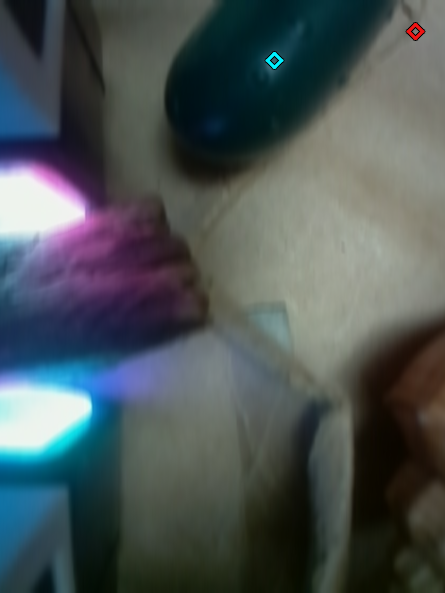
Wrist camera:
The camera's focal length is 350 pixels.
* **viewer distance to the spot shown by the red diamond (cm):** 5.9
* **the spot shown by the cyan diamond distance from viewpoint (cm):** 4.0
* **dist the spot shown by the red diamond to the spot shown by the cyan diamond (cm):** 4.0
